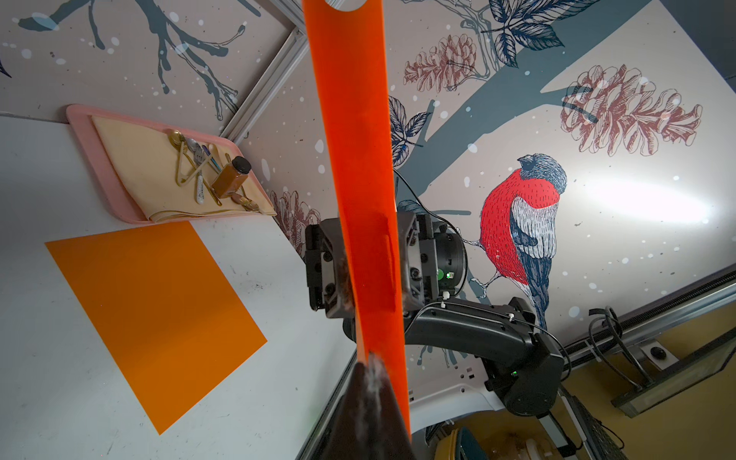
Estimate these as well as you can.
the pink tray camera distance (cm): 46.0
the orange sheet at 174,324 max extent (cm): 29.2
